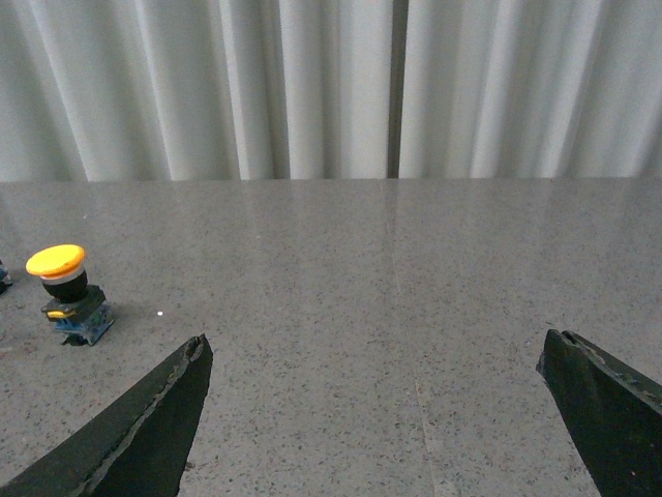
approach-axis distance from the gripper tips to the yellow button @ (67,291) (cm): 17
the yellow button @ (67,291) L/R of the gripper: left
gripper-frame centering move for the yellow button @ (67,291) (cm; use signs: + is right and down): (-21, 11)
